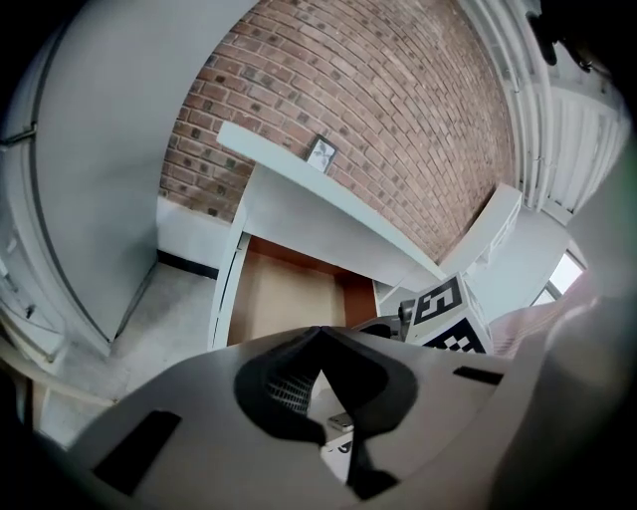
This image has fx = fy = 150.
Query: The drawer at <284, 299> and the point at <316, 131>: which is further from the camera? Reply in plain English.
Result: Measured from the camera, the farther of the drawer at <284, 299> and the point at <316, 131> is the point at <316, 131>.
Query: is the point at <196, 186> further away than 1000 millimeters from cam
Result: No
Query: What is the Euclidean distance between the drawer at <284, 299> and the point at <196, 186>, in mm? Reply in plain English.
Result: The 3D distance between the drawer at <284, 299> and the point at <196, 186> comes to 630 millimeters.
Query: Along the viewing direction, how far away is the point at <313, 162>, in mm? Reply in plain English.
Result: Measured from the camera, the point at <313, 162> is 545 millimeters away.
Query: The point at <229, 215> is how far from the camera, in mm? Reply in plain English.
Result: The distance between the lens and the point at <229, 215> is 626 millimeters.
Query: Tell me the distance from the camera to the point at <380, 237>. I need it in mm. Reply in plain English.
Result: Seen from the camera, the point at <380, 237> lies at a depth of 197 millimeters.
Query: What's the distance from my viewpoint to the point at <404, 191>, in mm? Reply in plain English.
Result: The estimated depth of the point at <404, 191> from the camera is 771 millimeters.
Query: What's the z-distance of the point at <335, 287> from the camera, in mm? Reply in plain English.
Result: Along the camera's viewing axis, the point at <335, 287> is 393 millimeters out.
